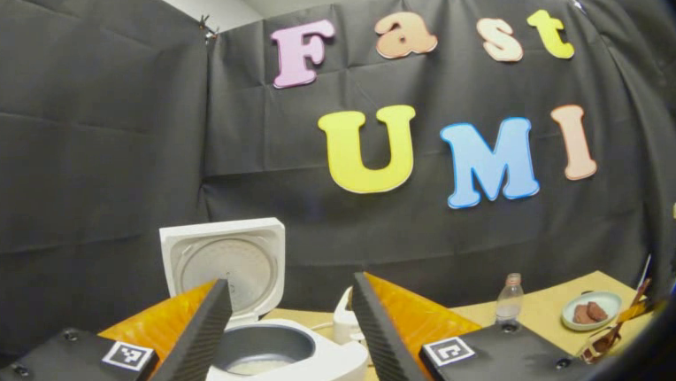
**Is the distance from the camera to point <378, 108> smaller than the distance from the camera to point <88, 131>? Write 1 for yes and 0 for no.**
0

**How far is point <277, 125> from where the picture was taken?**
107.6 cm

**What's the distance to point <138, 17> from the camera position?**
73.3 cm

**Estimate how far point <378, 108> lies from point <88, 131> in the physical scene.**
100.3 cm

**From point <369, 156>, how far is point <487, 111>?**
48.0 cm

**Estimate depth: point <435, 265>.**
93.4 cm

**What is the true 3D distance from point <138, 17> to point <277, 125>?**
83.1 cm

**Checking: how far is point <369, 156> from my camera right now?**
99.1 cm

